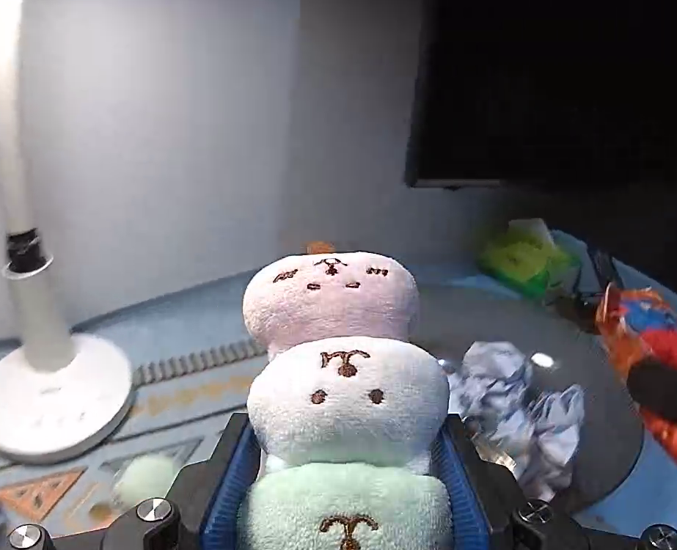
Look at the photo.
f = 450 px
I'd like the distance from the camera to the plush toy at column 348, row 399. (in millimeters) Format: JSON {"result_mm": 101}
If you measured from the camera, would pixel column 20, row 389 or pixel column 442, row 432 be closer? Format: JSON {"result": "pixel column 442, row 432"}
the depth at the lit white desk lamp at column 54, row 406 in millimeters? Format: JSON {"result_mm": 314}
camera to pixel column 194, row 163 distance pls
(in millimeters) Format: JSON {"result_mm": 431}
